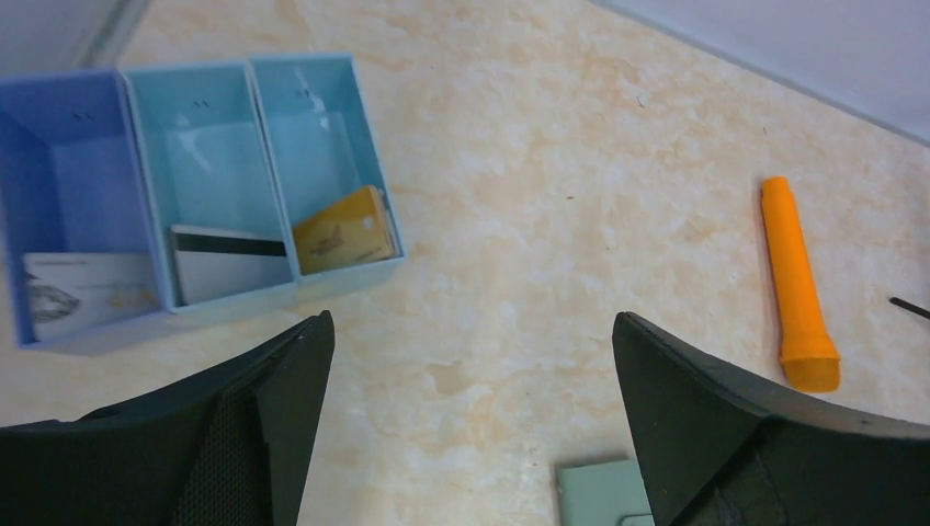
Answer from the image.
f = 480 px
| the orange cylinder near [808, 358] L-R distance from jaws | right 321 mm |
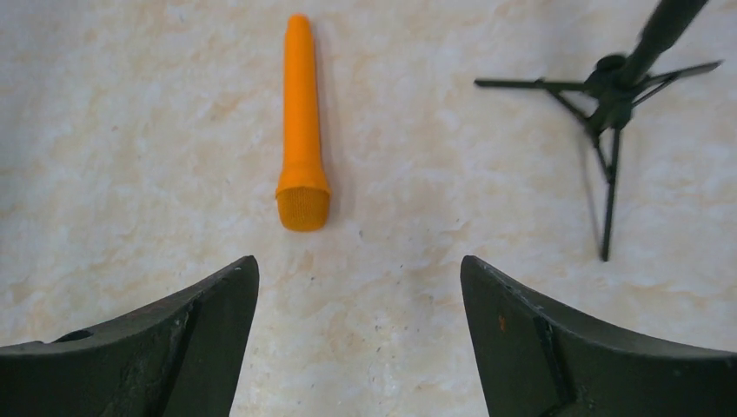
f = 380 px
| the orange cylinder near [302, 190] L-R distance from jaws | left 51 mm |
